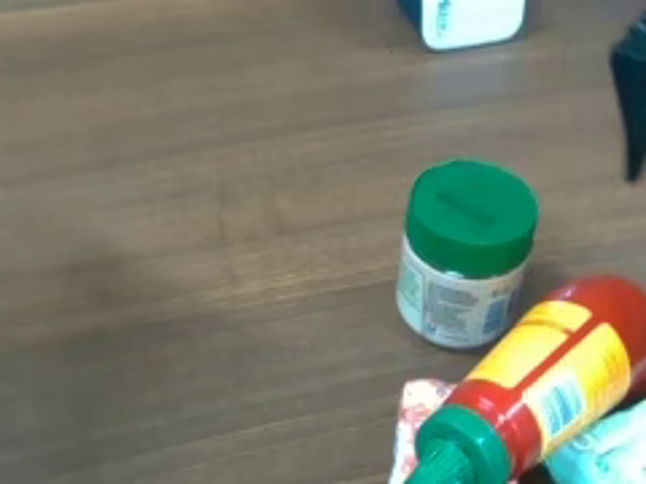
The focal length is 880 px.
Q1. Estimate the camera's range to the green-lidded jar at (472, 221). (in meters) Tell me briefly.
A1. The distance between the lens and the green-lidded jar at (472, 221) is 0.437 meters.

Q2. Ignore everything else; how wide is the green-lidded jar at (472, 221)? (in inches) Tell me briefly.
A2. The width across the green-lidded jar at (472, 221) works out to 2.5 inches.

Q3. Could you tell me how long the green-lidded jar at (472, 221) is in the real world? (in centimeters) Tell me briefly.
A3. Physically, the green-lidded jar at (472, 221) is about 10.1 centimeters in length.

